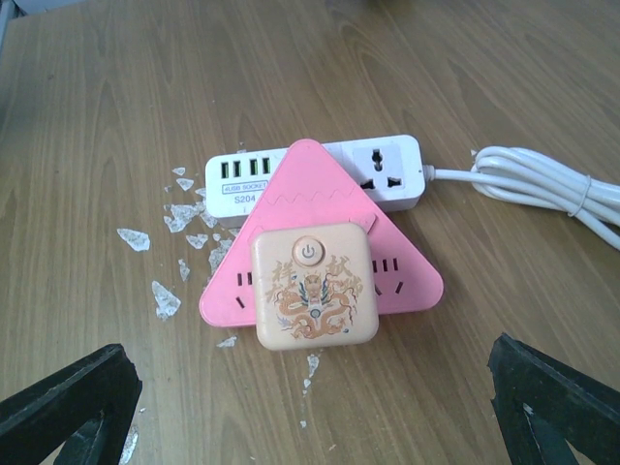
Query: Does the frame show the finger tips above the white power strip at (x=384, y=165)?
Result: No.
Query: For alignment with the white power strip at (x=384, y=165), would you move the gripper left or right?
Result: Relative to the gripper, the white power strip at (x=384, y=165) is on the right.
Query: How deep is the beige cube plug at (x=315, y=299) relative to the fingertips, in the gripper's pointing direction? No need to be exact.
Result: The forward distance from the fingertips along the gripper's axis to the beige cube plug at (x=315, y=299) is 7 cm.
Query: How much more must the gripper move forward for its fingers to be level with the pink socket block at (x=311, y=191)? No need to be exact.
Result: Along where the gripper points, the separation between its tips and the pink socket block at (x=311, y=191) is 16 cm.
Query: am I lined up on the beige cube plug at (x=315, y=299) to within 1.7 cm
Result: no
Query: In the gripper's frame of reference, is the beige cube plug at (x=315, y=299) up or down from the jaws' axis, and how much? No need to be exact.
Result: The up/down move of the end effector in its own frame that lines it up with the beige cube plug at (x=315, y=299) is 3 cm down.
